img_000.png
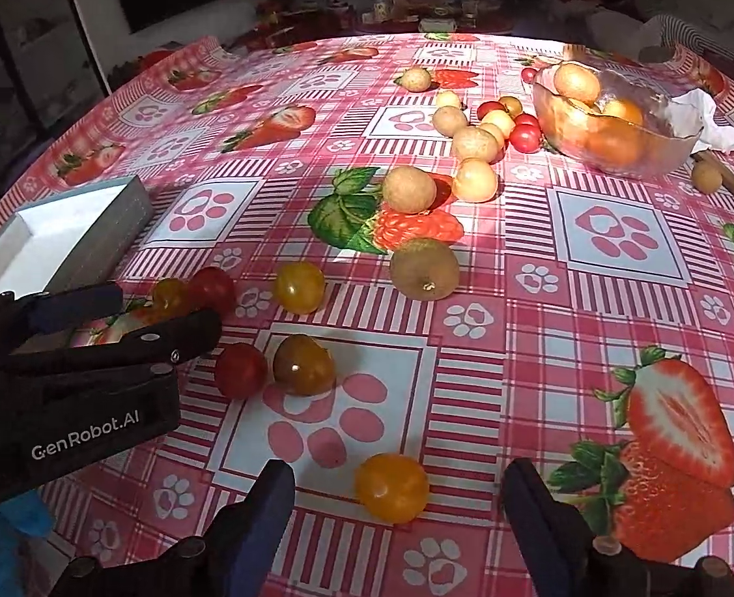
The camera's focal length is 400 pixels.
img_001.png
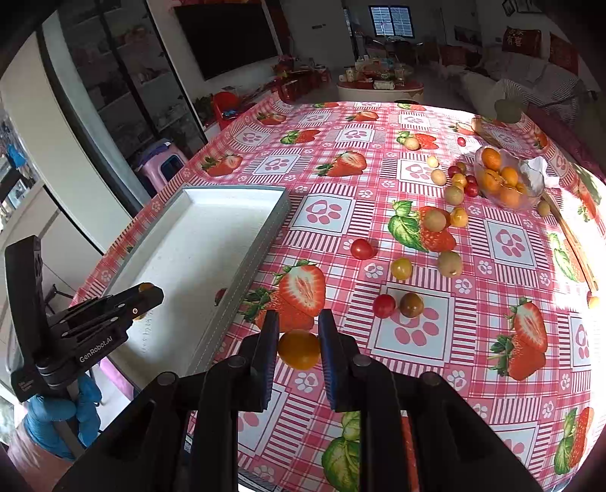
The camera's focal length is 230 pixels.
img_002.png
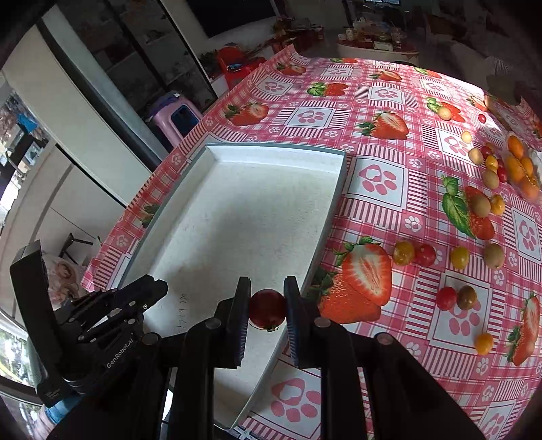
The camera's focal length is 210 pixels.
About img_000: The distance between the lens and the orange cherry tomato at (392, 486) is 10.2 cm.
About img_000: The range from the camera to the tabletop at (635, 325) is 14.4 cm.
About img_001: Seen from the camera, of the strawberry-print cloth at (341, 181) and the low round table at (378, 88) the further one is the low round table.
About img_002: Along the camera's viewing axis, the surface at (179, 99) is 109.7 cm out.
